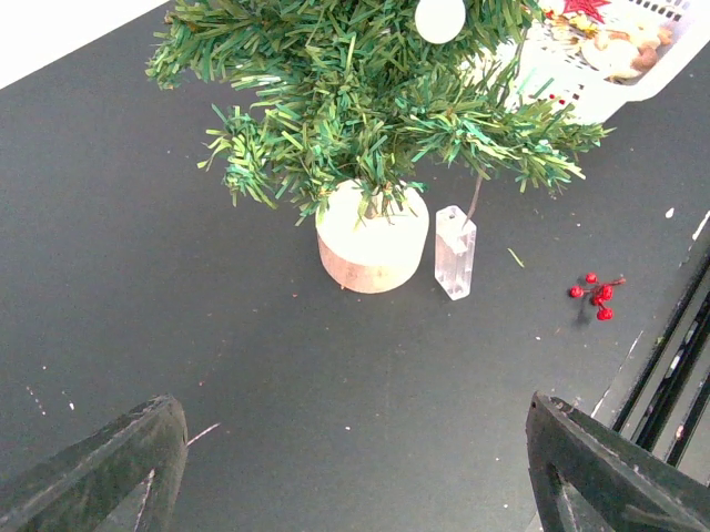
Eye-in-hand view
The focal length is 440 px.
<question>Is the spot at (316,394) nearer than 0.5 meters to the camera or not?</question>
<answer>Yes</answer>
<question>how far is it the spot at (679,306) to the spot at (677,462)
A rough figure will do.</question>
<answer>0.14 meters</answer>
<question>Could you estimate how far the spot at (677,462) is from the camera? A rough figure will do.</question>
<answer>0.32 meters</answer>
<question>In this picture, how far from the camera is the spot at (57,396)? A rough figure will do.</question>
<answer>0.34 meters</answer>
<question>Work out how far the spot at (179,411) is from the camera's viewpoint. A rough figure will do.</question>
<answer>0.09 meters</answer>
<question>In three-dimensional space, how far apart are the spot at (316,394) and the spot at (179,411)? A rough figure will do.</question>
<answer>0.26 meters</answer>
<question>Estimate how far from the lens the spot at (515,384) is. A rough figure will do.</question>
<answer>0.35 meters</answer>
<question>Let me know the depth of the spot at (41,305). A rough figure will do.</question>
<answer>0.38 meters</answer>
